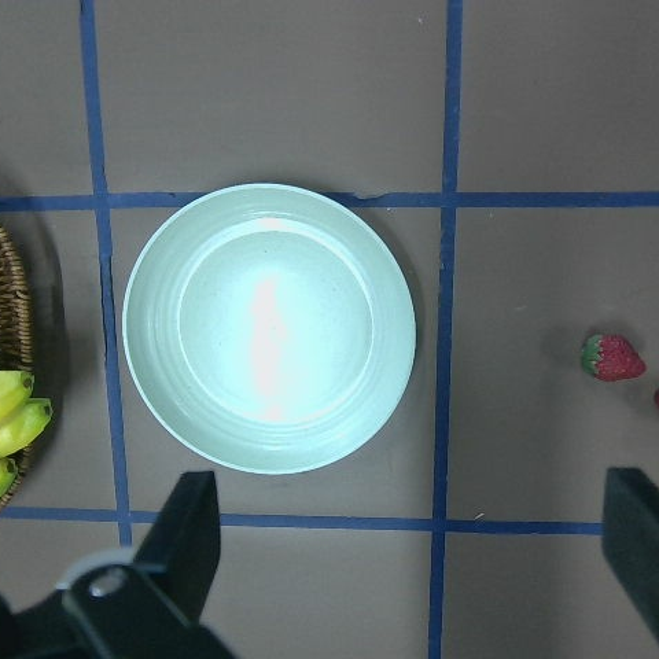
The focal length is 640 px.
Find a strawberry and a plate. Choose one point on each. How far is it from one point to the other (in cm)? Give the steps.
Strawberry: at (610, 357), depth ≈ 41.4 cm
Plate: at (268, 315), depth ≈ 44.1 cm
Difference in the image plane ≈ 22.6 cm
Depth difference = 44.1 - 41.4 = 2.7 cm
Total distance = sqrt(difference in the image plane^2 + depth difference^2) = sqrt(22.6^2 + 2.7^2) = 22.8 cm
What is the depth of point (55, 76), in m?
0.424
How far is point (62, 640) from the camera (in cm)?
9.3
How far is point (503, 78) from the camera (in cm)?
40.9
